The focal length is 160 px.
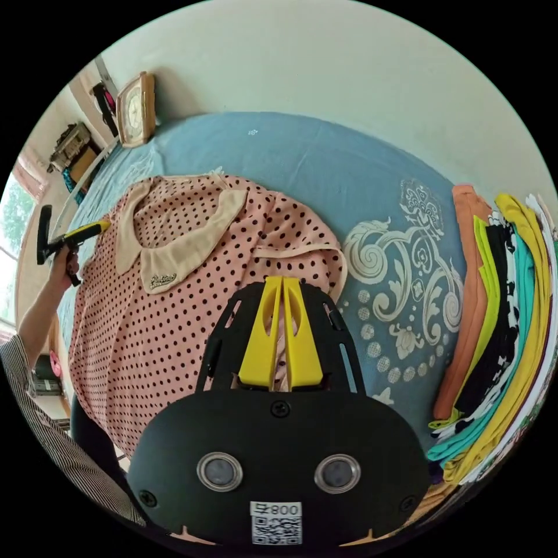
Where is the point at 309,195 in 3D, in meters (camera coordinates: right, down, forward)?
(0.039, -0.123, 0.200)

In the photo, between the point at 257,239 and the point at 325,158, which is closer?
the point at 257,239

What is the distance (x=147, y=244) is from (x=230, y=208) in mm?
160

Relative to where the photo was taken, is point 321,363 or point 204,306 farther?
point 204,306

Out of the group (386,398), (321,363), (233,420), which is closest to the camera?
(233,420)

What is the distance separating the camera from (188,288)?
189 mm

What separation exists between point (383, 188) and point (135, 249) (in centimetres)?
41.4

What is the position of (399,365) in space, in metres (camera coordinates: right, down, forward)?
(0.137, 0.092, 0.144)

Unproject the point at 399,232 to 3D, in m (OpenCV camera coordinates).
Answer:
(0.161, -0.071, 0.179)

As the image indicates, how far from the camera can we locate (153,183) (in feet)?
0.776

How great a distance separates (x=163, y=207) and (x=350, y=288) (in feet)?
1.018

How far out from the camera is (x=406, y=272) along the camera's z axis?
0.550 feet

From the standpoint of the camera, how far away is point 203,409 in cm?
4.2

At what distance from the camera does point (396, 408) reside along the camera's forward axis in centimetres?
13.0

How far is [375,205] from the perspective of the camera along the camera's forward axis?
0.623ft

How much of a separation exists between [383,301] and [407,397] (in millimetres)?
127

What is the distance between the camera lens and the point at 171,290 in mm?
191

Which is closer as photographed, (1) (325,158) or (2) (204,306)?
(2) (204,306)

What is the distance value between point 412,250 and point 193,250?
0.287 m

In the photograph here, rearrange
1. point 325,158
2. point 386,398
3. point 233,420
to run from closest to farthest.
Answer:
1. point 233,420
2. point 386,398
3. point 325,158

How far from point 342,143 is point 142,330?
18.01 inches

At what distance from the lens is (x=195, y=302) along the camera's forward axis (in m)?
0.183

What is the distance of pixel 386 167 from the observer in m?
0.205
